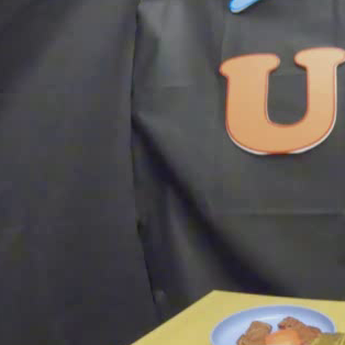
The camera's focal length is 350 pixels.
- 3D distance between the surface at (212, 85) and the blue plate located at (237, 327): 26.8 inches
- 3D distance between the surface at (257, 66) and the surface at (156, 135): 12.8 inches
- 3D distance between the surface at (134, 240) and the surface at (137, 235): 0.7 inches
